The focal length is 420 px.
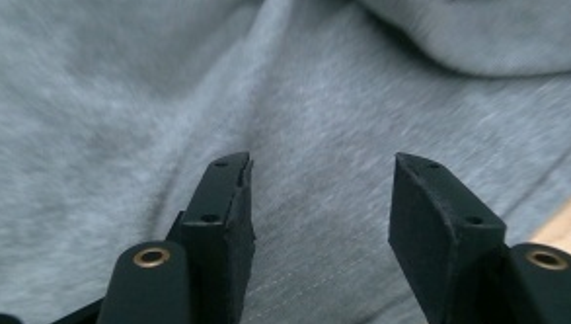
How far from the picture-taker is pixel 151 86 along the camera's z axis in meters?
0.151

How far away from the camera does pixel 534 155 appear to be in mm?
137

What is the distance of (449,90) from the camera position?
0.149 meters

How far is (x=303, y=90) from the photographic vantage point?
14.9 centimetres

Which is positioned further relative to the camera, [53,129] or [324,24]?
[324,24]

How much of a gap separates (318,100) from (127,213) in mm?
73

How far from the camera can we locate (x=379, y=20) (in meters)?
0.165

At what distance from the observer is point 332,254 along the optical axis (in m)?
0.121

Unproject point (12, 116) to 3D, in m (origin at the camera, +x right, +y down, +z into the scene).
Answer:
(-0.093, -0.016, 0.142)

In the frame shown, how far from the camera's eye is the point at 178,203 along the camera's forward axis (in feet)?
0.402

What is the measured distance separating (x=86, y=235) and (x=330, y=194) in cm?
7.6

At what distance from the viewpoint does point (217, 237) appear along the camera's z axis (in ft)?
0.233

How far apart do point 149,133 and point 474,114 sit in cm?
11.1

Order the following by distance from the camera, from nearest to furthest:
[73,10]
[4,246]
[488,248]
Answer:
[488,248] → [4,246] → [73,10]

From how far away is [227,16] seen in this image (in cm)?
16.3

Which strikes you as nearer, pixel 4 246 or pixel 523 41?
pixel 4 246

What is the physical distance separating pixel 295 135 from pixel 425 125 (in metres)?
0.045

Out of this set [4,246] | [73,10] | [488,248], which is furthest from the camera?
[73,10]

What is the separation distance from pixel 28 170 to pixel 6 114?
0.023 meters

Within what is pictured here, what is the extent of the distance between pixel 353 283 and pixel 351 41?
0.090m

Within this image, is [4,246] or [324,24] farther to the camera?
[324,24]

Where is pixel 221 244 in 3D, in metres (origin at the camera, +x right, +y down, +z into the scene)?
(-0.011, 0.014, 0.071)

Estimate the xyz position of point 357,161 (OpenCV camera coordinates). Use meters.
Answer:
(0.023, 0.000, 0.137)
